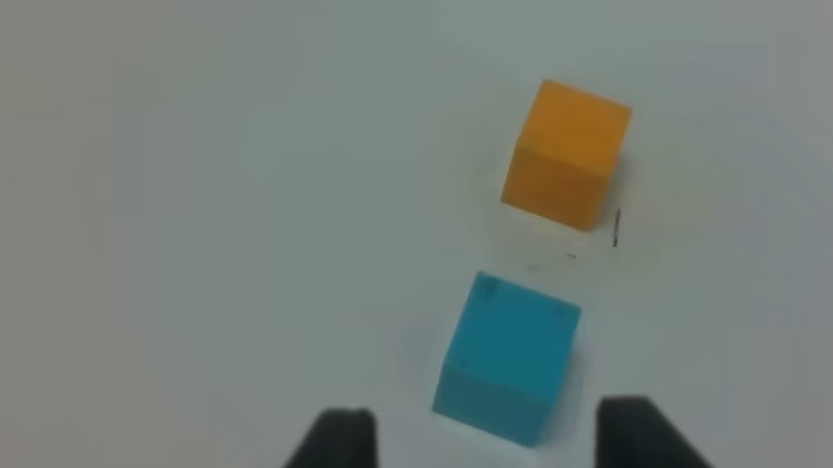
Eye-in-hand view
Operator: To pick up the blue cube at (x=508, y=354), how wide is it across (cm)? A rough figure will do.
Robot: Approximately 4 centimeters.
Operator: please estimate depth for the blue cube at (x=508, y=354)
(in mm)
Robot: Maybe 361 millimeters.
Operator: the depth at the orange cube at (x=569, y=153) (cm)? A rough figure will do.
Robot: Maybe 42 centimeters.
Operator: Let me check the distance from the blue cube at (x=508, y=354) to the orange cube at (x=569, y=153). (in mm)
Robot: Roughly 96 millimeters.
